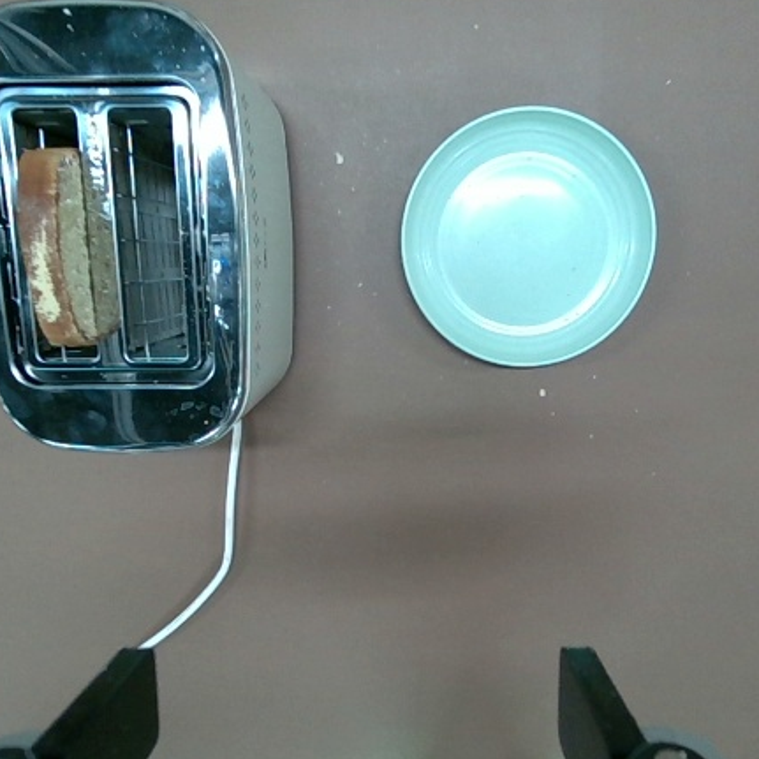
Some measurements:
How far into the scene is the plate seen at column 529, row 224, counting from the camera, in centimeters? 54.4 cm
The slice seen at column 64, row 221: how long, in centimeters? 10.0 cm
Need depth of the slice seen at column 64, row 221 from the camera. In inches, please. 13.6 in
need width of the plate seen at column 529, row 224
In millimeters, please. 199 mm
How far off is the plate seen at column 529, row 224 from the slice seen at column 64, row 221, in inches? 13.4 in
